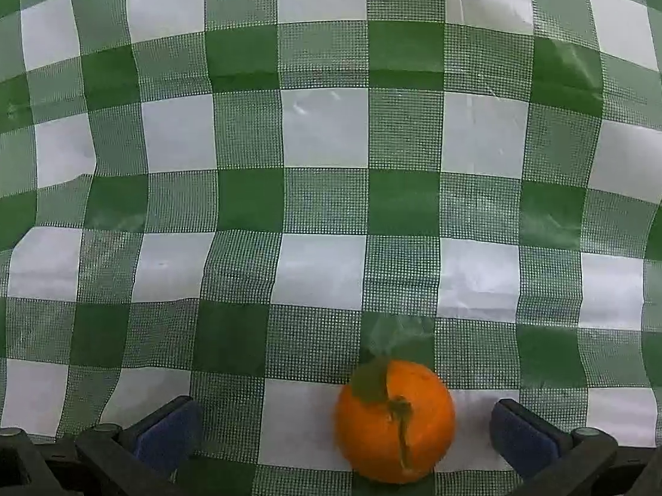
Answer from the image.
Give me the range from the camera to the green leaf near column 368, row 379. I need it in inches. A rough figure will do.

5 in

